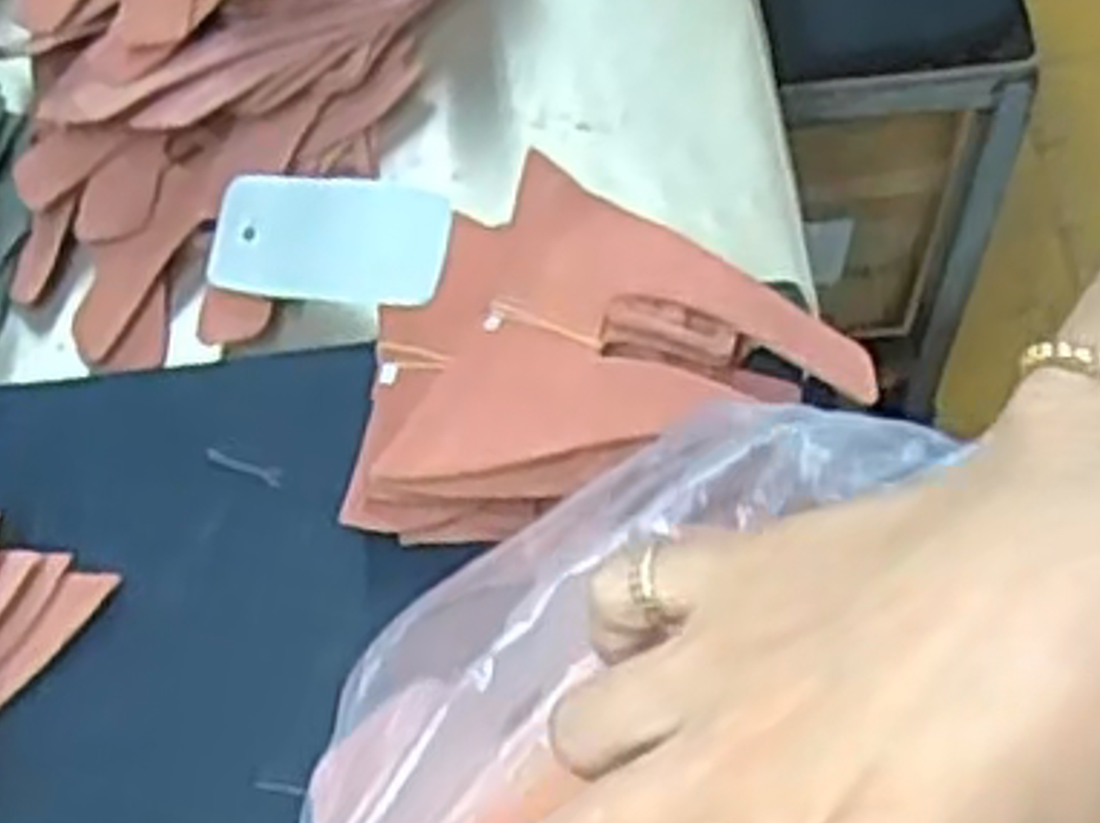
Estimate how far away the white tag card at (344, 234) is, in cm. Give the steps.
Edge pixels: (214, 228), (447, 254)
Real size ≈ 9.8 cm
Apparent size = √((447 - 214)² + (254 - 228)²) = 234 px
Focal length ≈ 1720 px
Depth = focal length · real size / apparent size = 1720 · 9.8 / 234 = 72.0 cm
